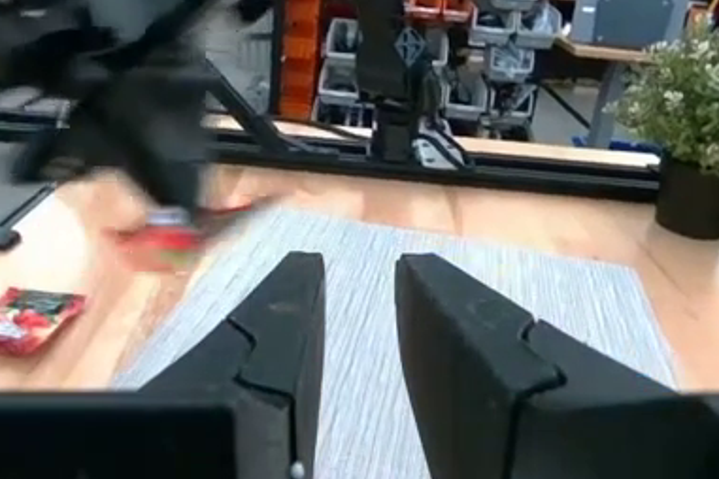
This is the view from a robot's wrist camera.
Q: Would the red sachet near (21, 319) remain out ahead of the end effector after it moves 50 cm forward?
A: No
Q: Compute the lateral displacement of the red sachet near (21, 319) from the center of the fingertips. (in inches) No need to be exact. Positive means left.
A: 8
